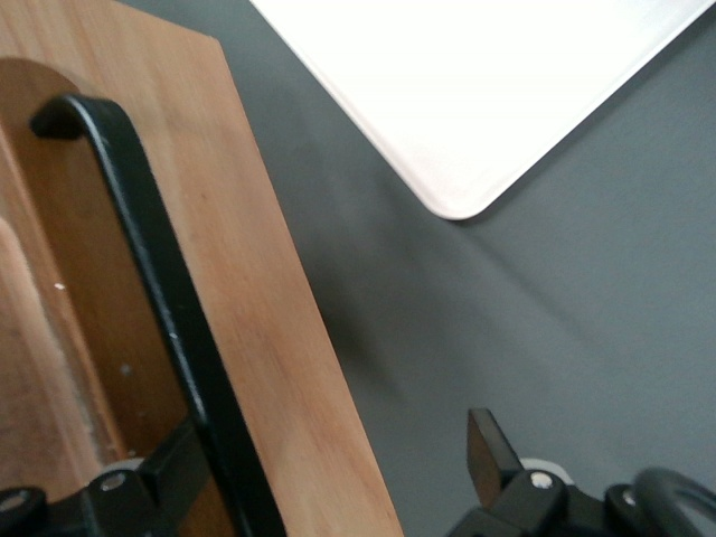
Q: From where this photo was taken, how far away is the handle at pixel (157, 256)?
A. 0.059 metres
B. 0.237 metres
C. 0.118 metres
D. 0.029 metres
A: C
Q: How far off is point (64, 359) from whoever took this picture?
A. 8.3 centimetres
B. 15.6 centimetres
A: B
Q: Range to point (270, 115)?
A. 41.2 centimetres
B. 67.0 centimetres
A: A
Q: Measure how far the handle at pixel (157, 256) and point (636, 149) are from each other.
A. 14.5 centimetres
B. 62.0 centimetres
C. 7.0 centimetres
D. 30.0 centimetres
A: D
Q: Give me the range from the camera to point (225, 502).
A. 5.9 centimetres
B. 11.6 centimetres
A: B
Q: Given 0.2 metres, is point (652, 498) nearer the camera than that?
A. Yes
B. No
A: A
